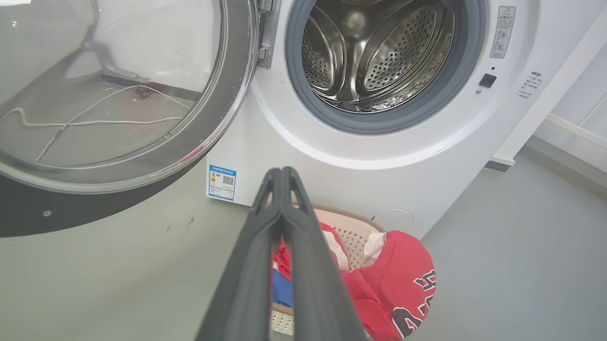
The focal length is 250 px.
A string stretched from the door seen at x=119, y=206 to point x=240, y=177 would measure 0.307 m.
The door seen at x=119, y=206 has a depth from the camera of 0.336 m.
Given point x=337, y=84 and point x=247, y=124, the farther one from the lens is point x=337, y=84.
Out of point x=161, y=130 and point x=240, y=177, the one further from the camera is point x=240, y=177.
Point x=265, y=73 appears at a camera distance of 0.480 m.
The distance from the camera to point x=68, y=94 is 0.227 m.
The z-distance from the camera to point x=29, y=224 is 0.255 m.
Point x=337, y=84 lies at a distance from point x=29, y=224 of about 0.818 m.
